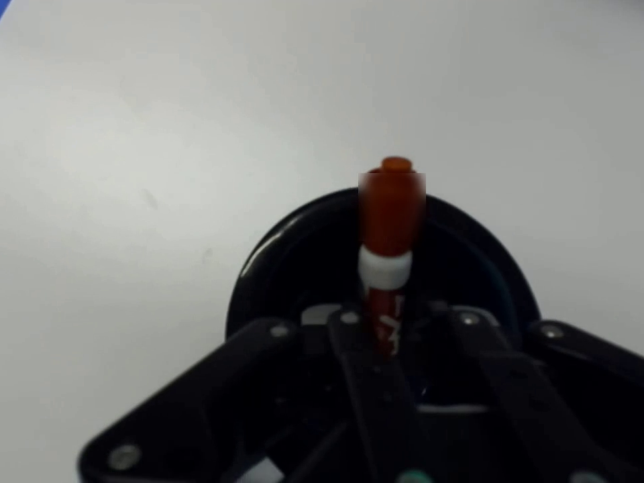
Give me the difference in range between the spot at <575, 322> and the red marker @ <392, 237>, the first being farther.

113 mm

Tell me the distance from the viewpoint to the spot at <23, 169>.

258 mm

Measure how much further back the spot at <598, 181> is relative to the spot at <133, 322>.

46 mm

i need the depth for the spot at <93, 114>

271 mm

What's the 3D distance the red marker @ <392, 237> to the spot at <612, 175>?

201 mm

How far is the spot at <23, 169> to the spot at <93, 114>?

48 mm

